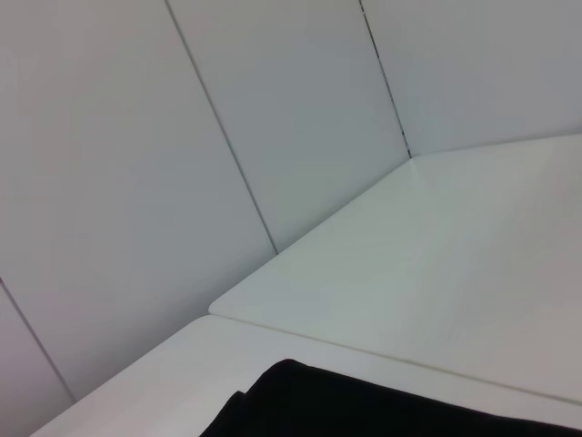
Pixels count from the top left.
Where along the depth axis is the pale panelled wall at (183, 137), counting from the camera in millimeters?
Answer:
869 millimeters
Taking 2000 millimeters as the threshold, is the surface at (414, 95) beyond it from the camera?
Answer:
nope
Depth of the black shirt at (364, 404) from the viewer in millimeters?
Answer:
507 millimeters
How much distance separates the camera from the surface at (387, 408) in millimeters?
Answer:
491 millimeters
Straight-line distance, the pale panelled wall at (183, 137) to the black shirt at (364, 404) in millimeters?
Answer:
528 millimeters
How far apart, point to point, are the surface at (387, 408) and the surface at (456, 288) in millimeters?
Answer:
195 millimeters
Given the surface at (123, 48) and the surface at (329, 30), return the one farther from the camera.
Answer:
the surface at (329, 30)
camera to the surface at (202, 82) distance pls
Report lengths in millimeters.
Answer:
880 millimeters
